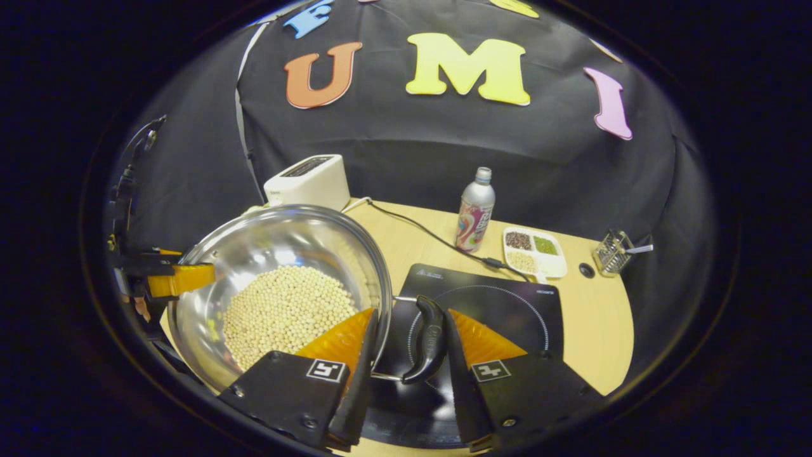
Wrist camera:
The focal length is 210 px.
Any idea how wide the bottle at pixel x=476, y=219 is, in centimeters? 6.4 cm
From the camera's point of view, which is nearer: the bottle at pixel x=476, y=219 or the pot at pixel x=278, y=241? the pot
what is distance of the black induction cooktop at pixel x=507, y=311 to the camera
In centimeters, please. 26.4 cm
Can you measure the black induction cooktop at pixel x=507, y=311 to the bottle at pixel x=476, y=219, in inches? 8.2 in
